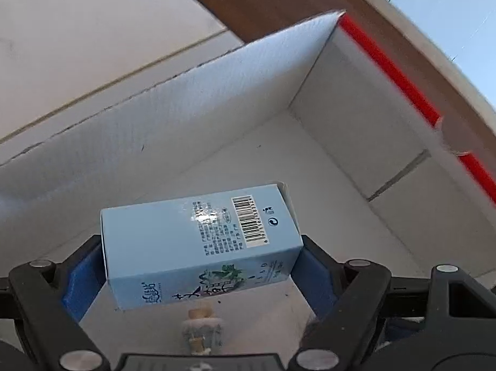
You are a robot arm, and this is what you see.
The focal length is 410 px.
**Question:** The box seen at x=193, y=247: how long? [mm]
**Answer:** 62 millimeters

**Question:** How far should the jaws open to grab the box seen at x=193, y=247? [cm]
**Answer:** 3.5 centimeters

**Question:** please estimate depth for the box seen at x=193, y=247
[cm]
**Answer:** 12.5 centimeters

